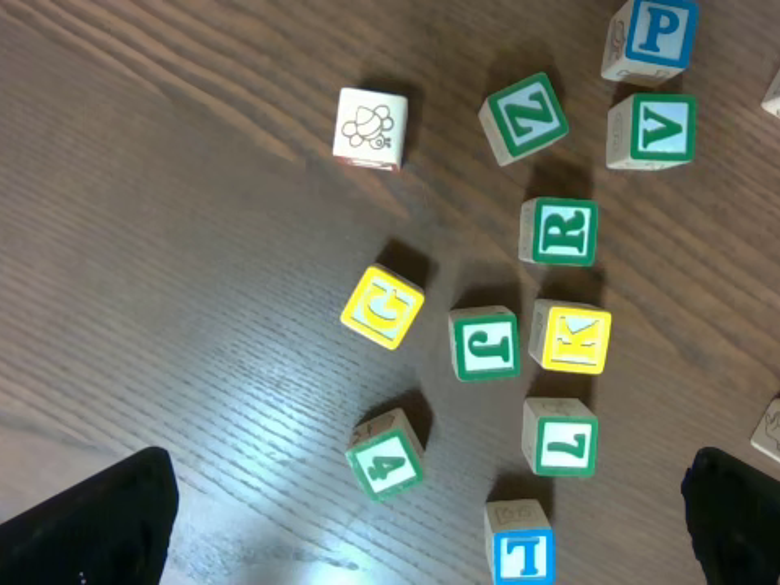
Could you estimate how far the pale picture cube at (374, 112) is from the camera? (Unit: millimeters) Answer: roughly 236 mm
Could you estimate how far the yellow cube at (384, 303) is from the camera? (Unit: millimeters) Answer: roughly 245 mm
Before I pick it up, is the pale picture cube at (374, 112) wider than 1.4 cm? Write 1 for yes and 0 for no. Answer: 1
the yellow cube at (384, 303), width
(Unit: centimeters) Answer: roughly 3.0 cm
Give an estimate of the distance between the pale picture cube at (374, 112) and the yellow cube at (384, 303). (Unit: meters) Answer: roughly 0.086 m
